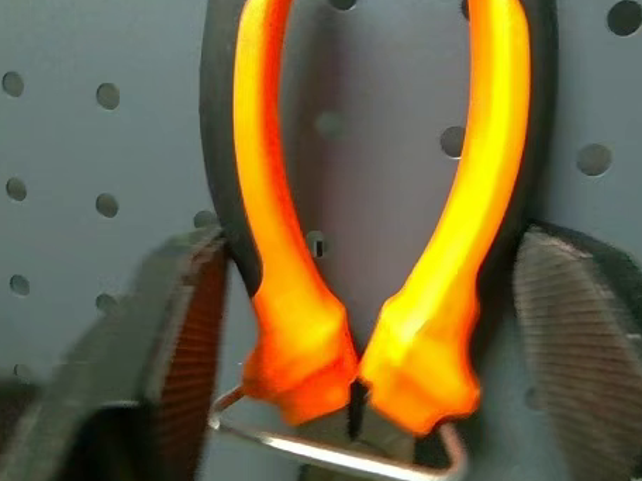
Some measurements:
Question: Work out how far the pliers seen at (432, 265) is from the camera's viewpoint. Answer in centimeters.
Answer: approx. 9.2 centimeters

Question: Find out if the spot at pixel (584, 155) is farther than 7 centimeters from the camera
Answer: yes

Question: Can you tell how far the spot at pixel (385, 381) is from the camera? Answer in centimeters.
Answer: approx. 9.5 centimeters

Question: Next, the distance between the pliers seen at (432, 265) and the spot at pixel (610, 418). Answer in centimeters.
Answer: approx. 3.3 centimeters

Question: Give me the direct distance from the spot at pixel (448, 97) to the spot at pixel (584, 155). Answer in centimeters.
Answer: approx. 2.8 centimeters

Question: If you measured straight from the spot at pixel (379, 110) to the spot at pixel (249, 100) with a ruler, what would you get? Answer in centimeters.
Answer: approx. 3.5 centimeters

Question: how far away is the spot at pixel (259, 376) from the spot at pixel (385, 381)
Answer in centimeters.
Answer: approx. 2.2 centimeters

